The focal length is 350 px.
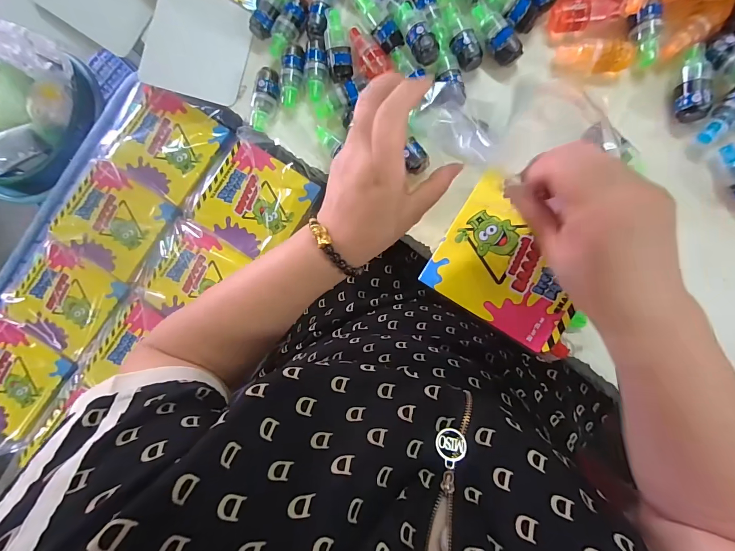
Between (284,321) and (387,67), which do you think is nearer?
(284,321)

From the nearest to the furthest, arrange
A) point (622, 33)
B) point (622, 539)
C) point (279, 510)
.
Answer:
point (279, 510) < point (622, 539) < point (622, 33)

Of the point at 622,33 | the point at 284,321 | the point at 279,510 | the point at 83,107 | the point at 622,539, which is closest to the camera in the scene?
the point at 279,510

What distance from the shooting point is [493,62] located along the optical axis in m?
0.419

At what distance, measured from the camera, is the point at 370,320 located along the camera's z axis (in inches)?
17.19

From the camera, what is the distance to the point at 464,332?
0.414 m

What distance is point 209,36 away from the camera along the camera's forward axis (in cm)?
45.4

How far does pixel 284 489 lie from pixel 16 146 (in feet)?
3.168

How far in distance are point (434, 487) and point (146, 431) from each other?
17.7 centimetres

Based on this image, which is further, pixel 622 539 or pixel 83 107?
pixel 83 107

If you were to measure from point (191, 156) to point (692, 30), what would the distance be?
61.4cm

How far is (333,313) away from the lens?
46.8 centimetres

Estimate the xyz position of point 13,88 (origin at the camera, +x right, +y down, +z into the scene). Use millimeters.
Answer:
(-769, -408, 746)

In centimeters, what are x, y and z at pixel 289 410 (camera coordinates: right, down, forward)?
(-4.8, 8.2, 21.7)

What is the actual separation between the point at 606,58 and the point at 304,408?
1.553ft

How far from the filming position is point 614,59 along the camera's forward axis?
0.382 metres

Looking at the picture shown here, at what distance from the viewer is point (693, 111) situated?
14.79 inches

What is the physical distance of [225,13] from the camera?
0.454 meters

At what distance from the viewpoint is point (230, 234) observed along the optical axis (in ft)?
1.543

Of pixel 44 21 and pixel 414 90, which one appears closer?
pixel 414 90

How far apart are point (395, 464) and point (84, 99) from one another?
1.007m

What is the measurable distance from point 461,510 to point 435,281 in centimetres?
18.1

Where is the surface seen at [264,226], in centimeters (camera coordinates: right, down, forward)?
(-13.9, -6.6, 46.8)
